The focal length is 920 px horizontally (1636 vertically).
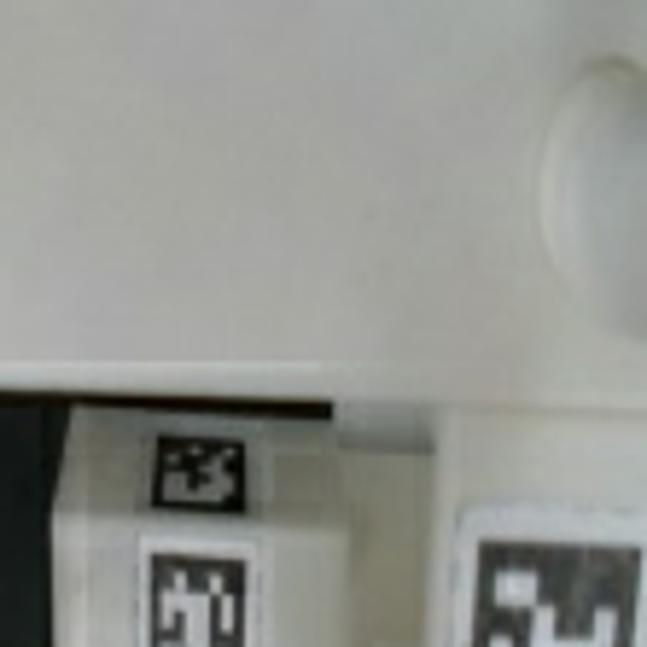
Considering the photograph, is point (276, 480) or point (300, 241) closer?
point (300, 241)

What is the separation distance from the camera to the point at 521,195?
0.10 metres

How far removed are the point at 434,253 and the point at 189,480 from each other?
0.329 feet

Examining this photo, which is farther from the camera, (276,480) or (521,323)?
(276,480)

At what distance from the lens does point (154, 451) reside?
7.84 inches

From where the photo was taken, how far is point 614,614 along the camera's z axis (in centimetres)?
11.7

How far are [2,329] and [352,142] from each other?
0.04 m

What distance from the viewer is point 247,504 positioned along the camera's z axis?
0.621 ft

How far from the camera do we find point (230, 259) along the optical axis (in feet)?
0.33

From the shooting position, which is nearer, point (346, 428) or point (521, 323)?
point (521, 323)

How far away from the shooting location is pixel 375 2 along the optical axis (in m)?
0.10

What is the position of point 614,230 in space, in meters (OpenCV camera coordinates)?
(0.029, -0.005, 0.096)

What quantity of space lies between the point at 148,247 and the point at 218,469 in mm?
100

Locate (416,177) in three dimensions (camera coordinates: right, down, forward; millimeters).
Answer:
(10, -9, 103)

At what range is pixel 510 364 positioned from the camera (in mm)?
108

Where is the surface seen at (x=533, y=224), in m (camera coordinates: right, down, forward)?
(0.023, -0.006, 0.106)

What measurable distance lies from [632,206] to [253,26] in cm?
4.0

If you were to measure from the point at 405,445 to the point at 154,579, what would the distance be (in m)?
0.06

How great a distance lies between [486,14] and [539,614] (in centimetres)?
4.2

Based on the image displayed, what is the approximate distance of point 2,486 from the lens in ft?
0.69

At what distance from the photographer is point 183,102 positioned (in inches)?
3.88
